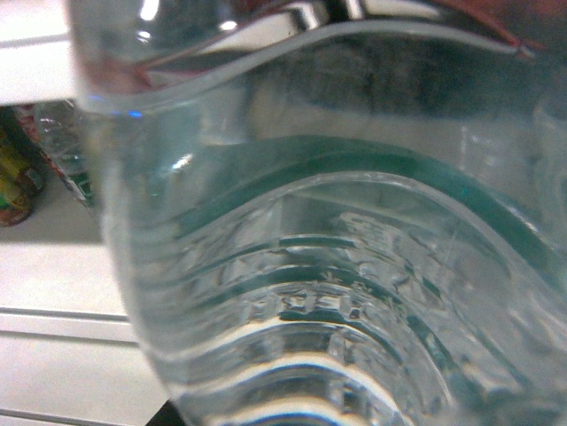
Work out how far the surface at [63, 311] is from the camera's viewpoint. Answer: 40.9 cm
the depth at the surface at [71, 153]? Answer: 39.8 cm
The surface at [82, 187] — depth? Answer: 42.5 cm
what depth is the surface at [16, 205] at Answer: 53.0 cm
